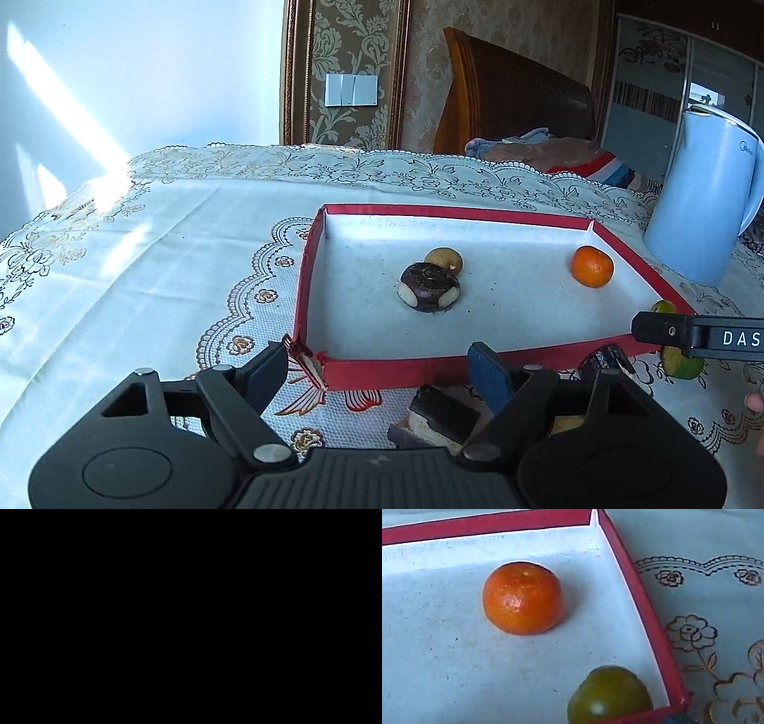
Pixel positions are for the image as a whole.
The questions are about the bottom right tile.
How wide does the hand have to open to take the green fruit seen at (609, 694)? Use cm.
around 3.1 cm
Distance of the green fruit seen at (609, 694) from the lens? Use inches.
around 7.0 in
